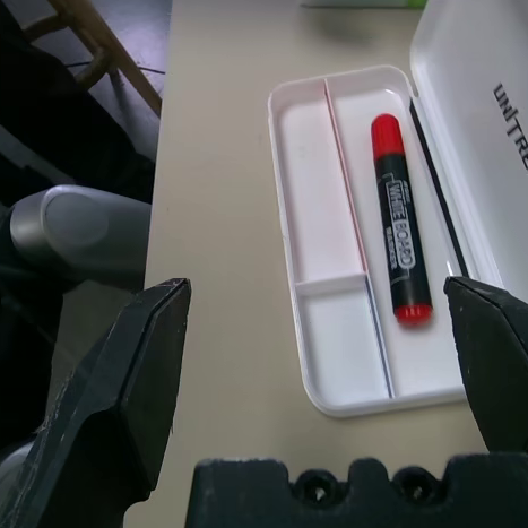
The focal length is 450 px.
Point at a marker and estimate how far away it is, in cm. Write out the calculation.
Pixel: (401, 240)
Endpoints: (383, 222), (415, 217)
Apparent size = √((415 − 383)² + (222 − 217)²) = 32 px
Real size ≈ 1.6 cm
Distance from the camera = focal length × real size ÷ apparent size = 450 × 1.6 ÷ 32 = 22.5 cm
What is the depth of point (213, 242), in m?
0.25
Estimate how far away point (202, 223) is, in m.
0.26
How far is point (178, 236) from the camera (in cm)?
25.5
